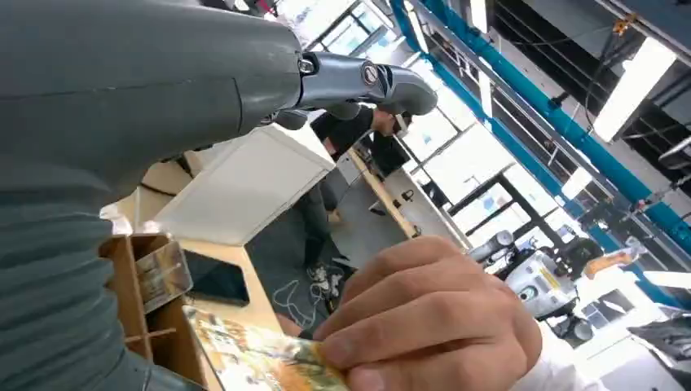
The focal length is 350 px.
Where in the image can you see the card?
[253,358]

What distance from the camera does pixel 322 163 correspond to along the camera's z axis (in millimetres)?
642
